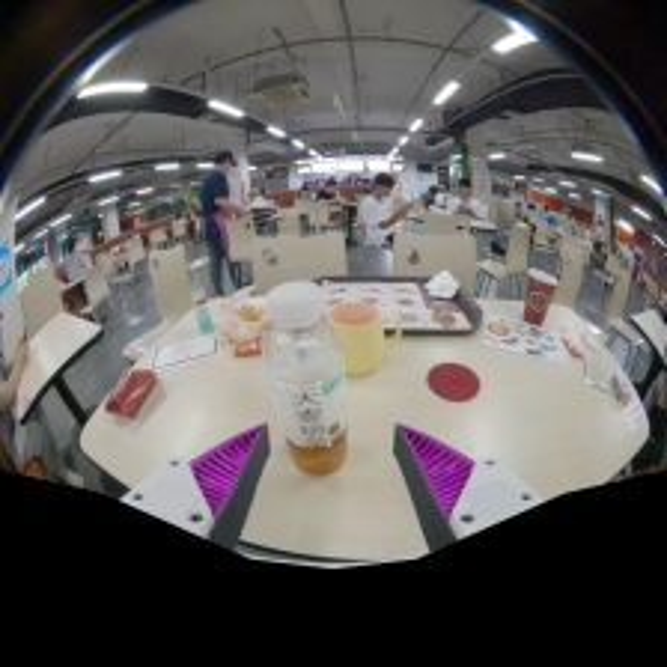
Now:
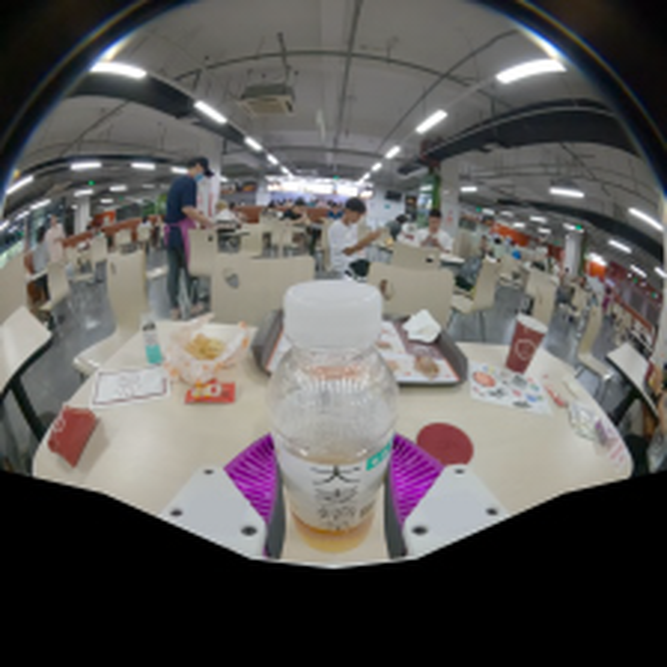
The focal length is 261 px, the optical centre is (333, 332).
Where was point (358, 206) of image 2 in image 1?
[388, 181]
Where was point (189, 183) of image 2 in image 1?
[218, 176]
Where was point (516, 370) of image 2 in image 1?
[533, 323]
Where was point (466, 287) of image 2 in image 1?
[499, 252]
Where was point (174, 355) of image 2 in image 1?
[224, 320]
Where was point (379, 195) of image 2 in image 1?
[411, 167]
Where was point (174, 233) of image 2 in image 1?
[210, 225]
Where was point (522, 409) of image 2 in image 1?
[535, 356]
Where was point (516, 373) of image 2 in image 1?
[532, 325]
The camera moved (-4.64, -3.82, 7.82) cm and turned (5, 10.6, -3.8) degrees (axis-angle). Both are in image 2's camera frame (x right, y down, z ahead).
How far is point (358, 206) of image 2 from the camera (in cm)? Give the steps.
Same point in image 1: (388, 181)
Lens distortion: too large to triangulate
Depth by eye: about 233.0 cm
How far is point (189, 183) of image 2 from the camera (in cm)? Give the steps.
Same point in image 1: (218, 176)
Lens distortion: too large to triangulate
Depth by eye: about 160.3 cm
